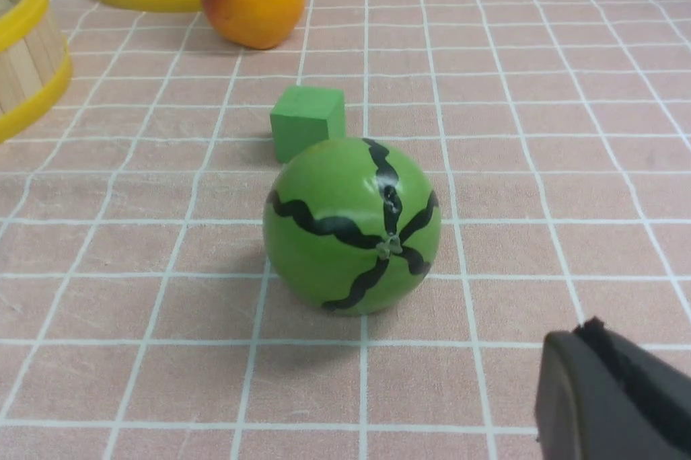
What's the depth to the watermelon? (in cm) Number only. 22.8
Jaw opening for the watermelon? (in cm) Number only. 7.2
